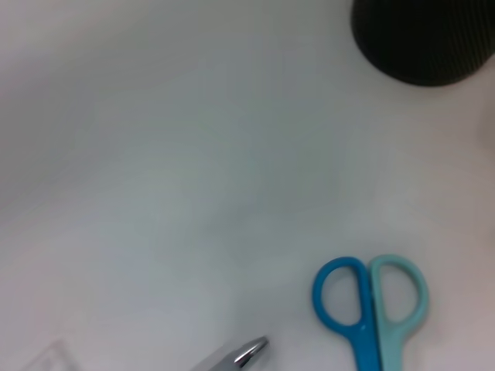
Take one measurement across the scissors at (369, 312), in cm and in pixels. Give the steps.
Physical span ≈ 5.0 cm
Edges: (315, 312), (427, 312)
Apparent span = 427 − 315 = 112 px
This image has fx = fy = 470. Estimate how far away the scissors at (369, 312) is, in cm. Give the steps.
Distance = focal length × physical span ÷ apparent span = 470 × 5.0 ÷ 112 = 21.0 cm
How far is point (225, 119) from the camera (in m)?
0.243
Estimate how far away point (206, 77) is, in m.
0.249
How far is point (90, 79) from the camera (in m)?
0.249
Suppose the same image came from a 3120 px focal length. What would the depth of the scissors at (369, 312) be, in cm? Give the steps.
Distance = focal length × physical span ÷ apparent span = 3120 × 5.0 ÷ 112 = 139.3 cm
